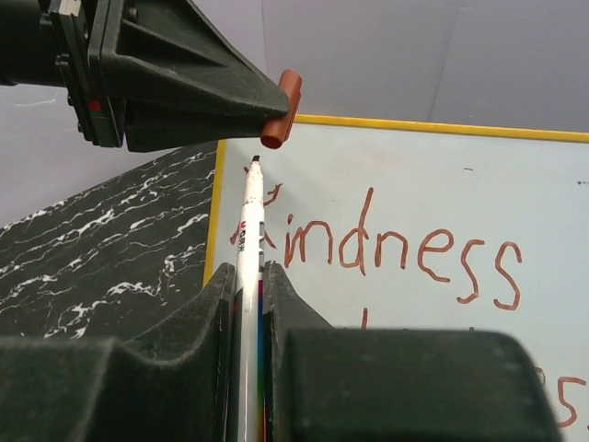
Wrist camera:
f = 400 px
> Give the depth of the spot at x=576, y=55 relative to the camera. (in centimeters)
49.8 cm
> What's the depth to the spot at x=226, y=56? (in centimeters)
18.6 cm
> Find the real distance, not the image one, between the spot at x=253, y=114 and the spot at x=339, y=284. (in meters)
0.144 m
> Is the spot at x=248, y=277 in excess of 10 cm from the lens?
yes
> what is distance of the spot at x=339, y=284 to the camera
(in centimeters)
28.0 cm
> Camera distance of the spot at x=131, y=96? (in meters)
0.163 m
